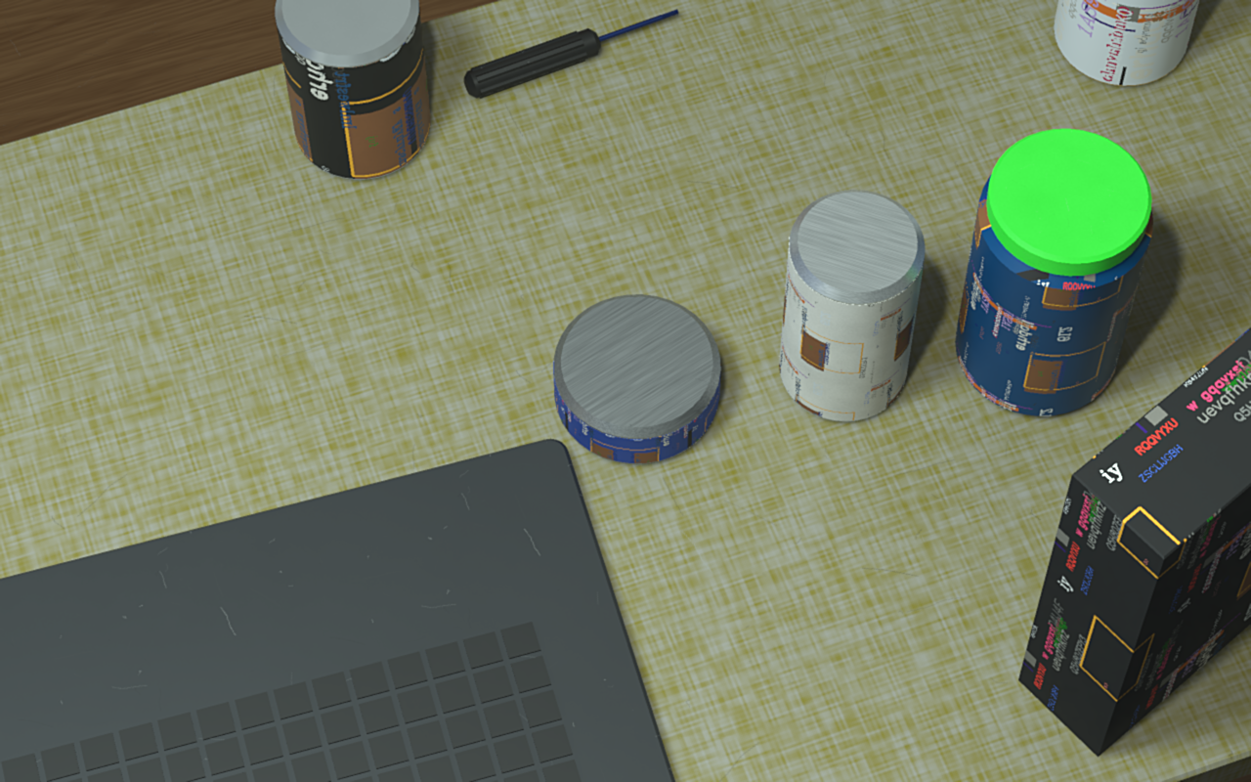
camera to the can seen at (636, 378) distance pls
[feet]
5.0 feet

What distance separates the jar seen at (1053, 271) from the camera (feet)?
4.7 feet

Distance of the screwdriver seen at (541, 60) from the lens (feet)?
5.4 feet

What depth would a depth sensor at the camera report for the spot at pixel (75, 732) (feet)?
4.7 feet

